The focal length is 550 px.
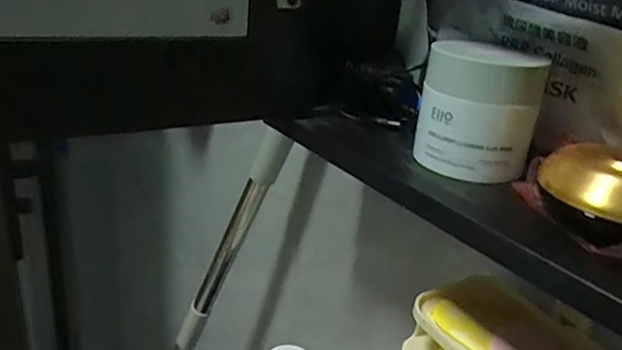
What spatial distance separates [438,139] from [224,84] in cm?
19.1

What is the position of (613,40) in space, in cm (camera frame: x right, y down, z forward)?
(16.8, -7.4, 30.2)

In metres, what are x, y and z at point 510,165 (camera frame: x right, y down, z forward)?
(0.121, -0.005, 0.331)

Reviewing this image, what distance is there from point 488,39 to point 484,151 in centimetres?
9.7

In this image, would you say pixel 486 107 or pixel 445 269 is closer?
pixel 486 107

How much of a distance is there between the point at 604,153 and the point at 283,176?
38.1 centimetres

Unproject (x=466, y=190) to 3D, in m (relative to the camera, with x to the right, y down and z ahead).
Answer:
(0.091, 0.009, 0.319)

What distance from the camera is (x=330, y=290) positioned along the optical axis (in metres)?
0.62

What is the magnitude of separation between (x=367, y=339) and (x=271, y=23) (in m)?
0.35

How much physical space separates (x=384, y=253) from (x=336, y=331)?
141 millimetres

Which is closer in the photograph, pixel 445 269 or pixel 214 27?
pixel 214 27

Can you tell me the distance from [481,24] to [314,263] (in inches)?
13.79

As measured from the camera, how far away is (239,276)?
80.9 cm

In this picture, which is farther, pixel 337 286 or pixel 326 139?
pixel 337 286

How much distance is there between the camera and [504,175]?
0.33 meters

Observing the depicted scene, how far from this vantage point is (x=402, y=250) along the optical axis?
19.93 inches

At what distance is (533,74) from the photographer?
12.41 inches

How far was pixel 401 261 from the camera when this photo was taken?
1.683 feet

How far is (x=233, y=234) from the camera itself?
2.125 feet

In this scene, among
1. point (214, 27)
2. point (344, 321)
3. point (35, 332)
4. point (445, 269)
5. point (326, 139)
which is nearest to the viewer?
point (214, 27)

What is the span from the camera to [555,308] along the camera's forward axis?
38.3 centimetres

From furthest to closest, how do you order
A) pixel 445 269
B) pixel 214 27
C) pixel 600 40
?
pixel 445 269, pixel 214 27, pixel 600 40

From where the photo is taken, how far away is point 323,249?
2.029ft
